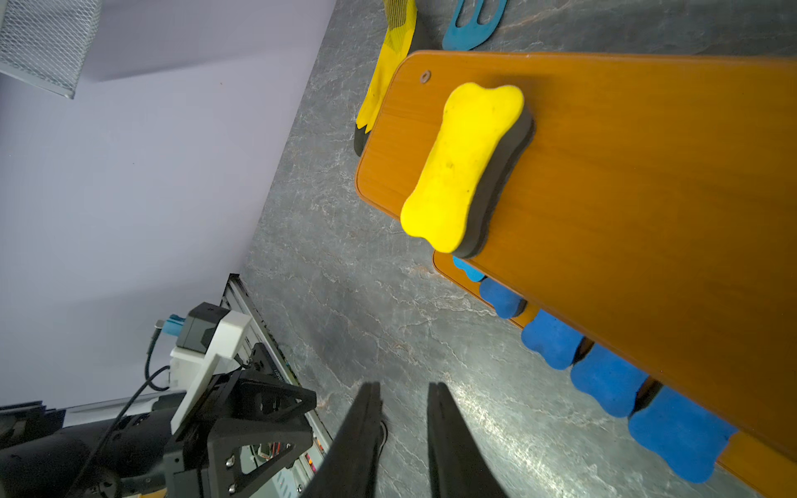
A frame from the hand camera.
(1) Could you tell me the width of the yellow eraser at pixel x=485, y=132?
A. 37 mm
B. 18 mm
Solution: A
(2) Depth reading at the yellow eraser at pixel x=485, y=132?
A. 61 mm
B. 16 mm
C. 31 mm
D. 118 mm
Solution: D
